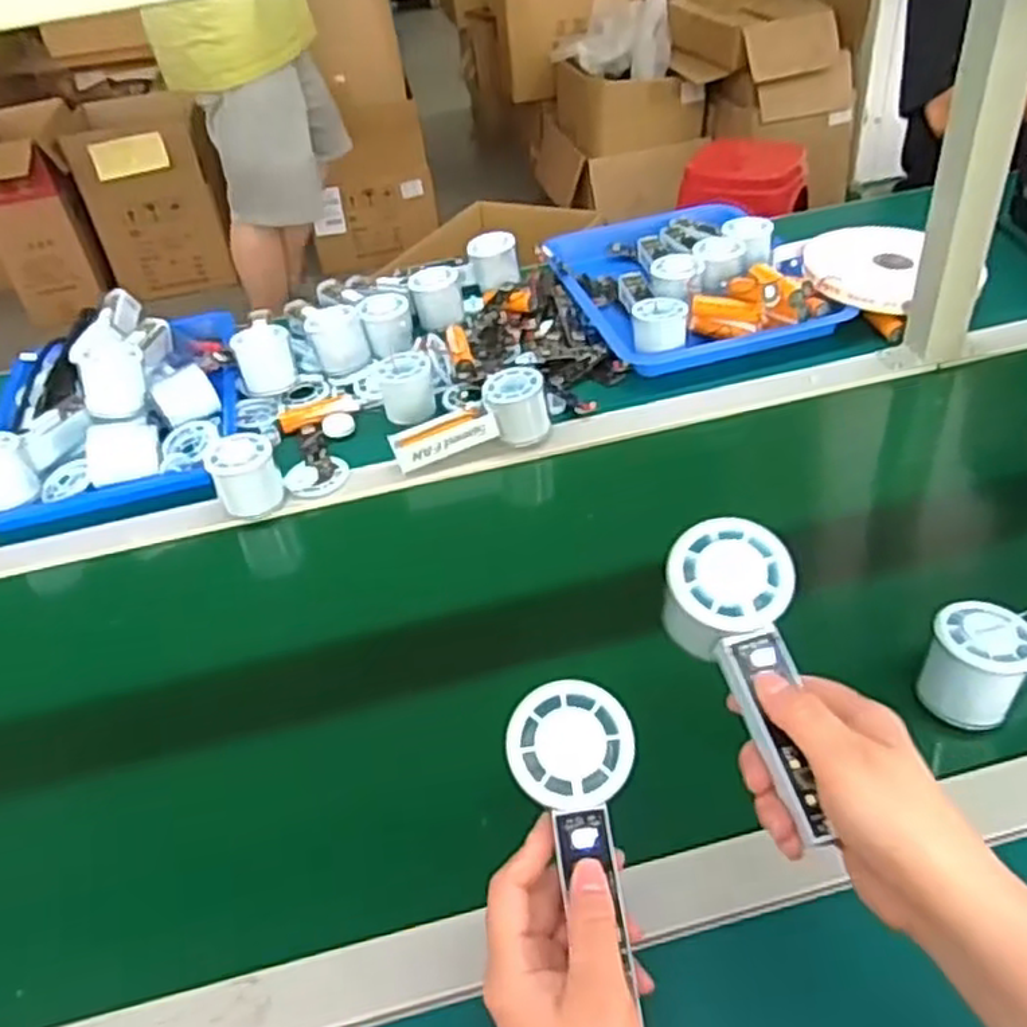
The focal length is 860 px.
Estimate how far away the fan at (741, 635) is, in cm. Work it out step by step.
Edges: (760, 523), (807, 846)
Real size ≈ 15.8 cm
Apparent size = √((807 - 760)² + (846 - 523)²) = 326 px
Distance = focal length · real size / apparent size = 860 · 15.8 / 326 = 41.7 cm
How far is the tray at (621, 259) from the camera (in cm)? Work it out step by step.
Edges: (543, 245), (855, 316)
Real size ≈ 36.3 cm
Apparent size = √((855 - 543)² + (316 - 245)²) = 320 px
Distance = focal length · real size / apparent size = 860 · 36.3 / 320 = 97.6 cm
